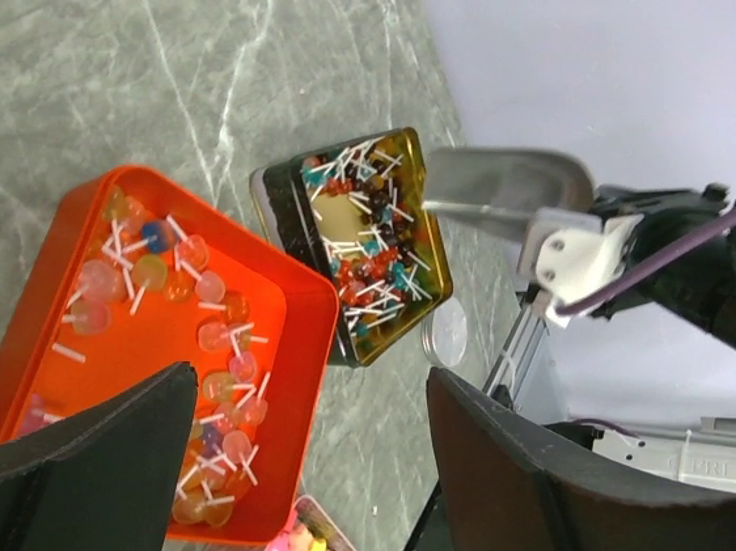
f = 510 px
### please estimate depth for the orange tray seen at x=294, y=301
40.4 centimetres

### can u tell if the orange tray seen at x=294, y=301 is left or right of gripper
Left

